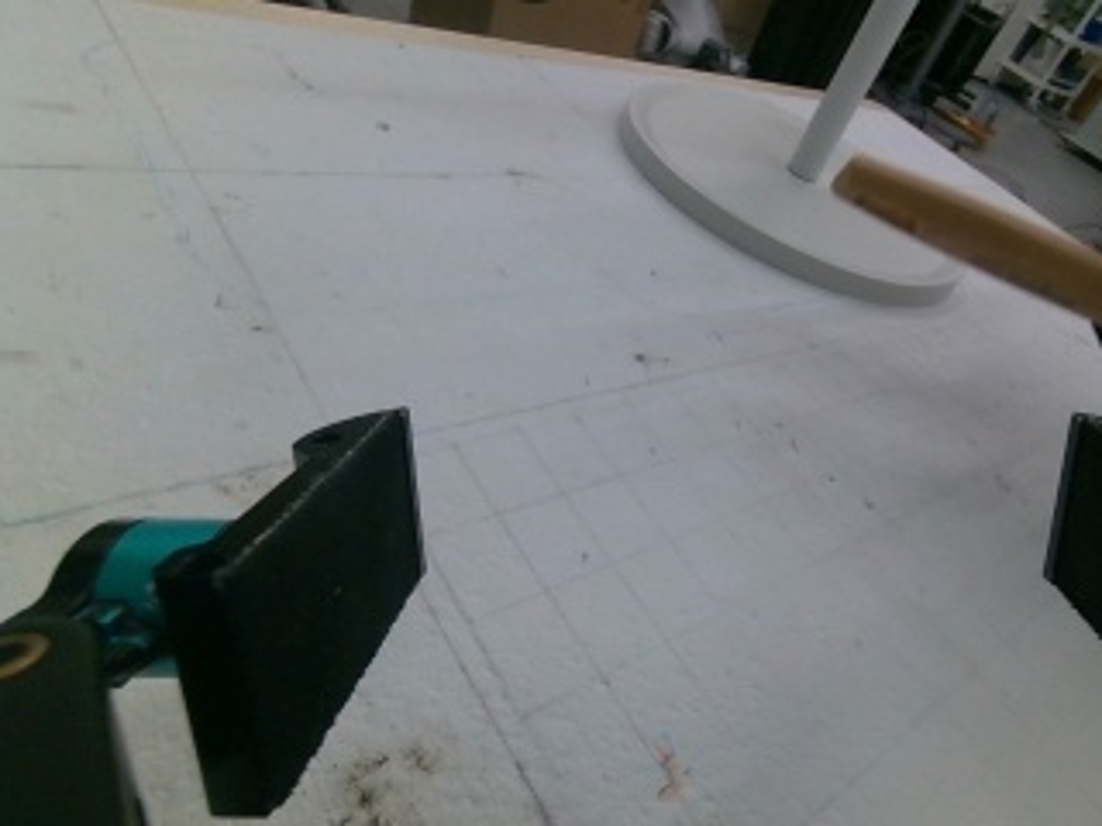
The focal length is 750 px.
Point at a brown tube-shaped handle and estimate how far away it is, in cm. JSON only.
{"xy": [969, 228], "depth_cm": 23.7}
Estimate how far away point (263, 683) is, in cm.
6.3
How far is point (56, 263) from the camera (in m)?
0.191
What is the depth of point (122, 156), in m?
0.231
